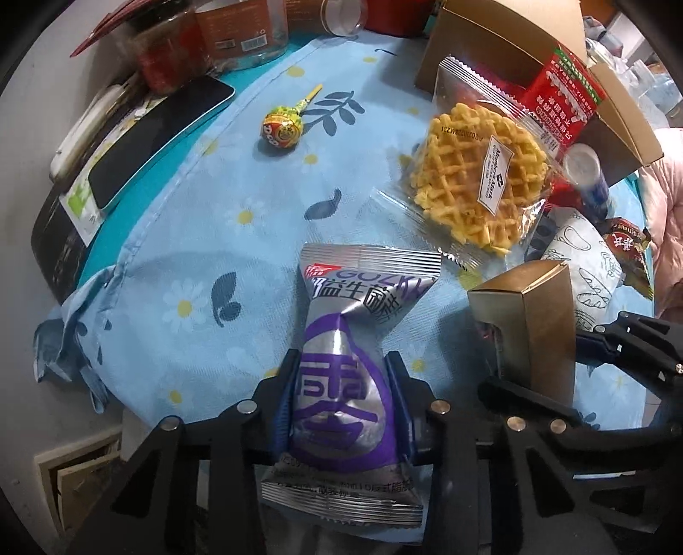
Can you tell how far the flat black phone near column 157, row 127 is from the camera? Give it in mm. The camera is 143 mm from the flat black phone near column 157, row 127.
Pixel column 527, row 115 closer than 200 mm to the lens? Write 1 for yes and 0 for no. 1
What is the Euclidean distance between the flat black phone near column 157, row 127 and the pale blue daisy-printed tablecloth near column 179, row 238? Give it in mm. Roughly 116 mm.
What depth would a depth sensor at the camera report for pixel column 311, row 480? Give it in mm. It's roughly 65 mm from the lens.
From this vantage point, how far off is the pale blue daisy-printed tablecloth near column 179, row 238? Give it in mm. Roughly 128 mm.
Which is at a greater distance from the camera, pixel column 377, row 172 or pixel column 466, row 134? The farther one is pixel column 377, row 172.
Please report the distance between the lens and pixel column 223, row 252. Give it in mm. The depth is 129 mm.
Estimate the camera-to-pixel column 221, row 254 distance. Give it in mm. 129 mm, roughly.
